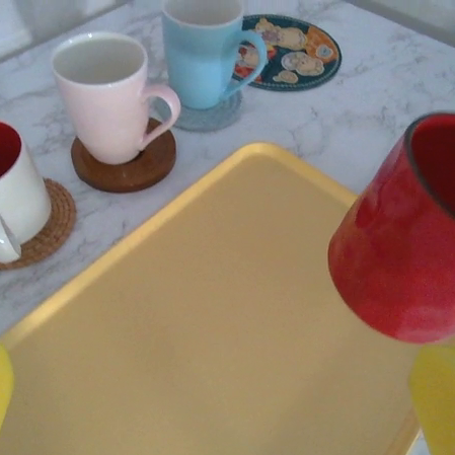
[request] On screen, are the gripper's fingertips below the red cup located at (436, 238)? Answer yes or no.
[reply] Yes.
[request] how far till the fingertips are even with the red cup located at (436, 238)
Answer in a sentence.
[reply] In the pointing direction, the distance still to close between the jaws and the red cup located at (436, 238) is 2.6 inches.
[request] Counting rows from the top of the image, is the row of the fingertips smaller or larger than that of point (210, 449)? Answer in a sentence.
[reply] The row number is smaller for the fingertips.
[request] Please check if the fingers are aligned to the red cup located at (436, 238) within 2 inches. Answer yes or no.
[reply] no
